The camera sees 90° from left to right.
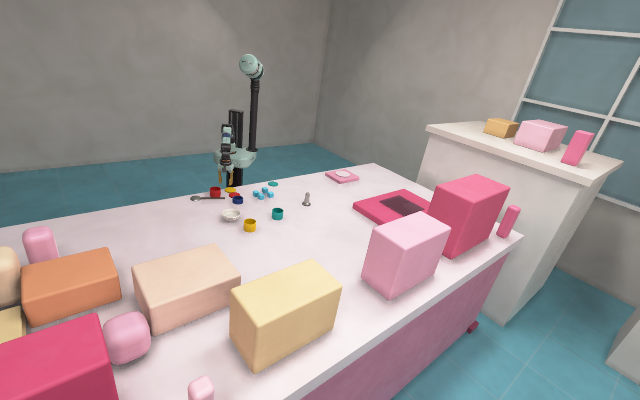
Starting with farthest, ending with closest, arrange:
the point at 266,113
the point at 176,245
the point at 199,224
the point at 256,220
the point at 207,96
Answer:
the point at 266,113 > the point at 207,96 > the point at 256,220 > the point at 199,224 > the point at 176,245

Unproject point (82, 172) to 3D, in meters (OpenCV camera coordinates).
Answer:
(-2.816, -0.326, 3.815)

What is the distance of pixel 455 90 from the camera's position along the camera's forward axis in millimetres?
3921

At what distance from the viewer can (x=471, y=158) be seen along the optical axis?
8.122 ft

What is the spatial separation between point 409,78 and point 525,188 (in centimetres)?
266.3

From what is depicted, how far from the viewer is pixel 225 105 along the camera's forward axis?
4.80 meters

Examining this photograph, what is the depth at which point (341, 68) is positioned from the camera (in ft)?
17.35

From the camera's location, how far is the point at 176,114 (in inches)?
174.05

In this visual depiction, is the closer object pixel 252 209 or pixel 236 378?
pixel 236 378

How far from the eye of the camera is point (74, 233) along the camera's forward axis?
4.893ft

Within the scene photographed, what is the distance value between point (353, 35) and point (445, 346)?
14.786 ft

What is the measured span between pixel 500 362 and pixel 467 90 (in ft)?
9.63

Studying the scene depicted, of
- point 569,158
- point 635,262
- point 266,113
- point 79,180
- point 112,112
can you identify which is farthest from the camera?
point 266,113

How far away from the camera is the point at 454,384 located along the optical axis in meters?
2.03

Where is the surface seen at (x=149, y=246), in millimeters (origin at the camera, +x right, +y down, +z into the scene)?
(-787, 215, 1486)

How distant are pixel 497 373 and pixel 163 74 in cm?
465.1

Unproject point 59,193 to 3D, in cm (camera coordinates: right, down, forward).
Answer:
(-270.3, -6.7, 333.8)

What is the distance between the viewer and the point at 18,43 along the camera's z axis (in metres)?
3.19

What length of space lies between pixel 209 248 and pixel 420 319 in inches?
41.49

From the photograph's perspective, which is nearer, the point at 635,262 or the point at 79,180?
the point at 635,262

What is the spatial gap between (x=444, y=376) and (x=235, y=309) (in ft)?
5.58

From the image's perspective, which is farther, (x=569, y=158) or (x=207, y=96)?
(x=207, y=96)

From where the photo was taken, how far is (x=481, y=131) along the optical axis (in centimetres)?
276.2
